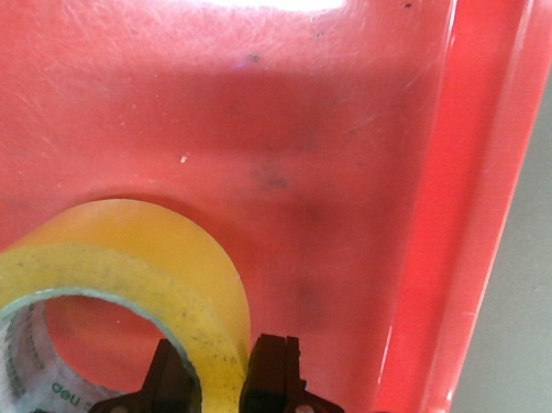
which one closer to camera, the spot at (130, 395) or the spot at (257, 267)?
the spot at (130, 395)

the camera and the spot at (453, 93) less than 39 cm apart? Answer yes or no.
yes

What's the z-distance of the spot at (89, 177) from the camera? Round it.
17 cm

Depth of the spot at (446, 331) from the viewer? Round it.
18 cm

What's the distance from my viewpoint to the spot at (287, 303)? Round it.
20 cm

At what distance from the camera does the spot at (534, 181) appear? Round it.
19 cm

